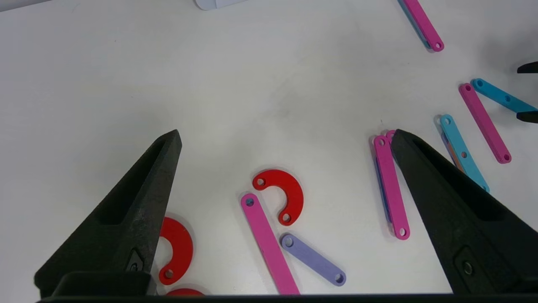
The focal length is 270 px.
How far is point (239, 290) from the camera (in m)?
0.290
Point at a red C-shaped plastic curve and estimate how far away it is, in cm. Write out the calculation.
Pixel: (174, 232)
Edge pixels: (175, 281), (177, 221)
Size in pixels = √((177 - 175)² + (281 - 221)²) = 60 px
Physical size ≈ 6.0 cm
Depth = focal length · physical size / size in pixels = 270 · 6.0 / 60 = 27.0 cm
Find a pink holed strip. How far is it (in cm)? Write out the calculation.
Pixel: (383, 140)
Edge pixels: (383, 136), (399, 239)
Size in pixels = √((399 - 383)² + (239 - 136)²) = 104 px
Physical size ≈ 12.8 cm
Depth = focal length · physical size / size in pixels = 270 · 12.8 / 104 = 33.2 cm
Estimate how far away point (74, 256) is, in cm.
6.6
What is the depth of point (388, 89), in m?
0.378
